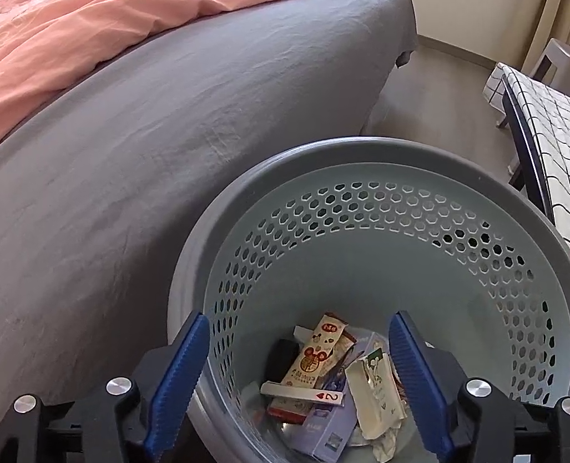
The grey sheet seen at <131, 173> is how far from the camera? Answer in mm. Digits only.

215

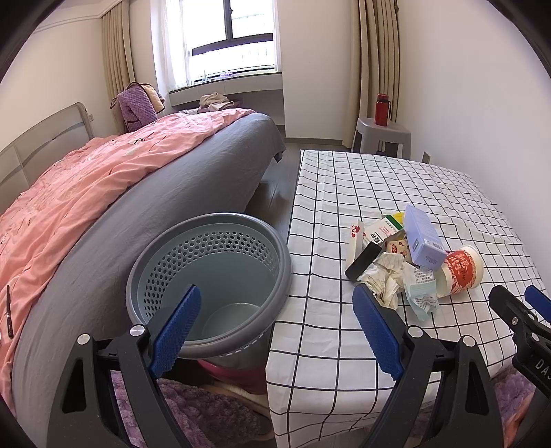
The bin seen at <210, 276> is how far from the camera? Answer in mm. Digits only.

453

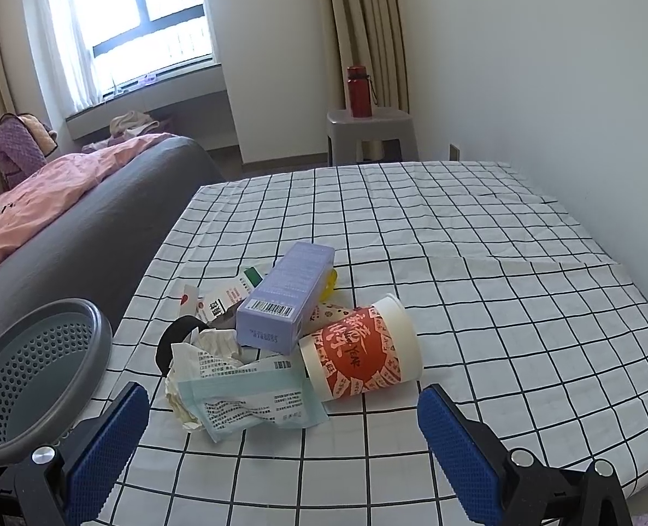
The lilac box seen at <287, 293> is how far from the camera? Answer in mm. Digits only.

262

